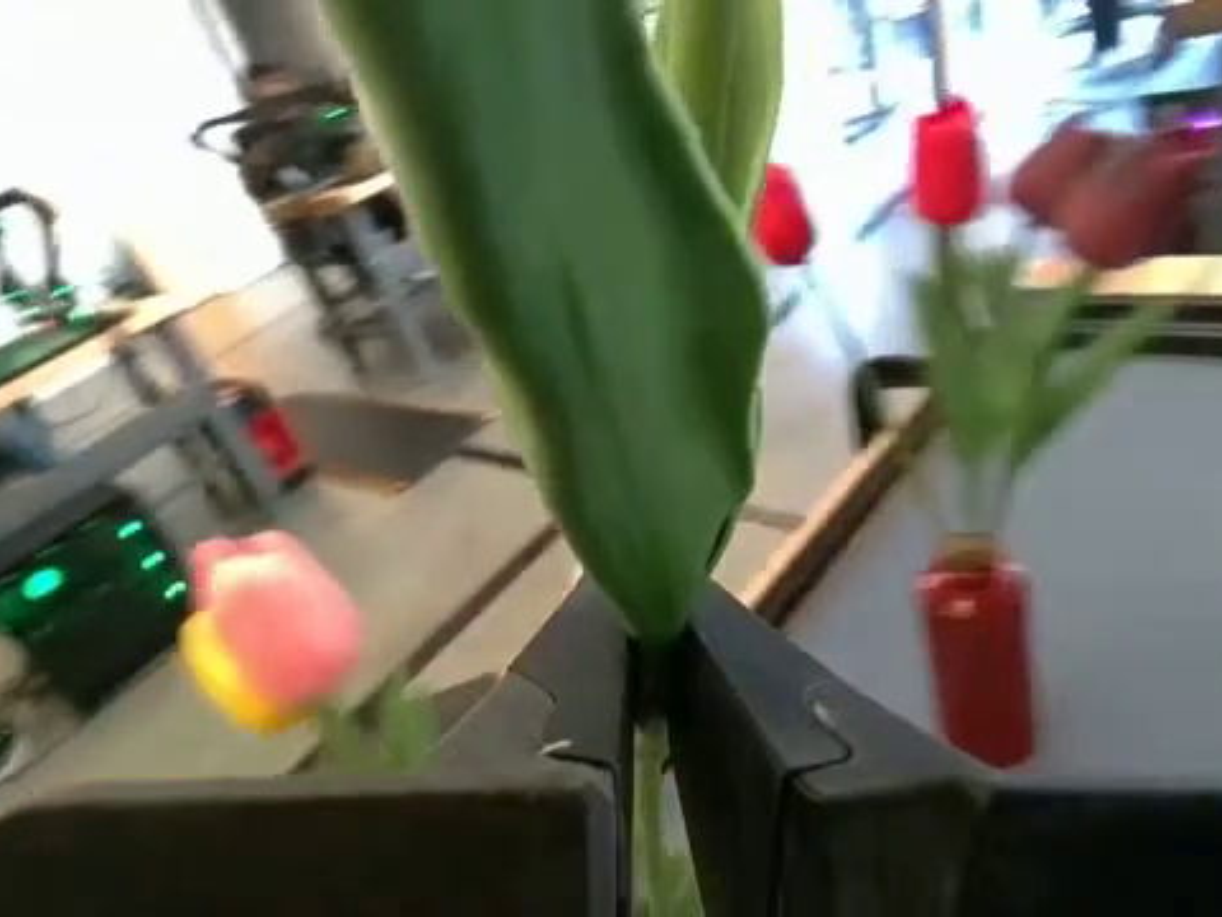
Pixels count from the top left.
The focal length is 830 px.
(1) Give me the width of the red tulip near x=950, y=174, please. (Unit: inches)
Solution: 1.0 inches
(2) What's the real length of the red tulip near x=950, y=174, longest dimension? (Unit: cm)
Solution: 4.5 centimetres
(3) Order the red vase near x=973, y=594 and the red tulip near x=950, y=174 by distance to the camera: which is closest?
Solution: the red tulip
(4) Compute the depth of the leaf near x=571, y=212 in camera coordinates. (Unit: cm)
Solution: 7.0 centimetres
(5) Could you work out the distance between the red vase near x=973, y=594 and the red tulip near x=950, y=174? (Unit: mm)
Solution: 202 millimetres
